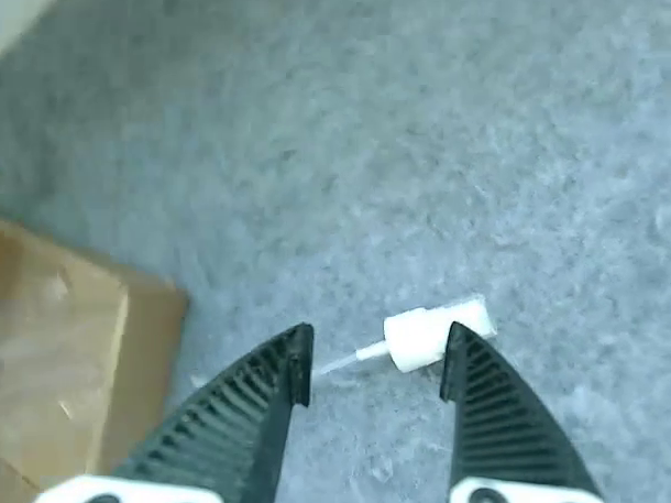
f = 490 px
In this image, the depth of the point at (113, 421) is roughly 9.4 inches.
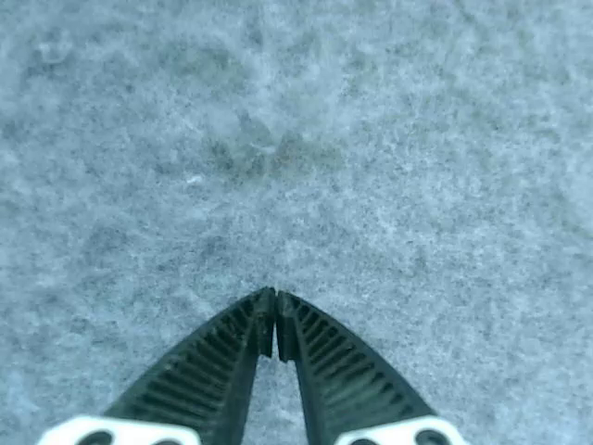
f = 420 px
In this image, the depth of the point at (437, 298) is roughly 5.4 inches.
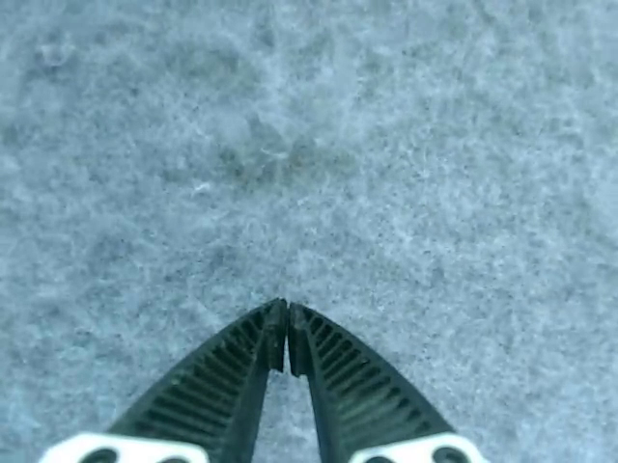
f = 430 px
In this image, the depth of the point at (230, 445) is roughly 3.1 inches.
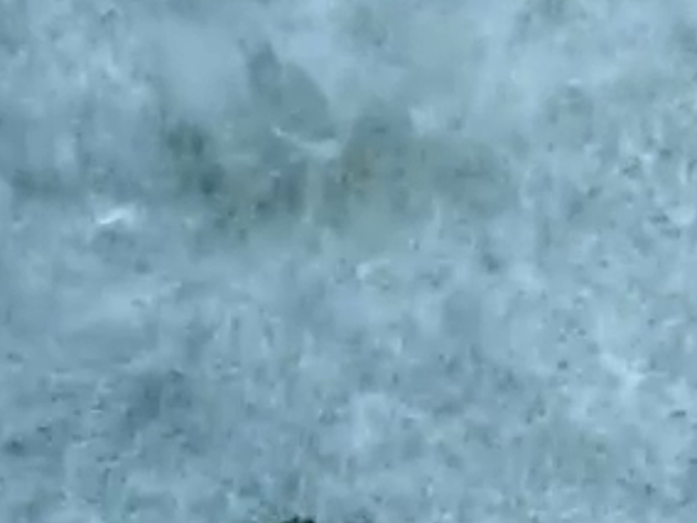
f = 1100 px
In this image, the depth of the point at (420, 453) is roughly 5.4 inches.
